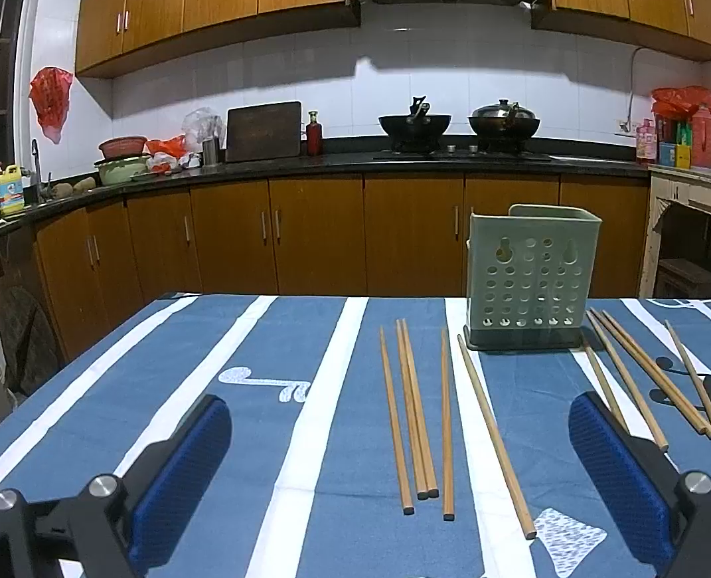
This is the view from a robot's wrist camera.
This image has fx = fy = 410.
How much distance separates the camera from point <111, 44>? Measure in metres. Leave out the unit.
1.65
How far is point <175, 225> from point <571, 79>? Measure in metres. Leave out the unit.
2.09
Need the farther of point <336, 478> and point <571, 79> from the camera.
point <571, 79>
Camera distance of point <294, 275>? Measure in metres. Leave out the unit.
1.70
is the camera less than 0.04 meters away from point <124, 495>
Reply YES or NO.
NO
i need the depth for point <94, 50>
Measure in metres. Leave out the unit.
1.67
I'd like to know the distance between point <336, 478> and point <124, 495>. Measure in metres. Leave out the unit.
0.21
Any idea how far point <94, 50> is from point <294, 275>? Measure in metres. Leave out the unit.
1.80
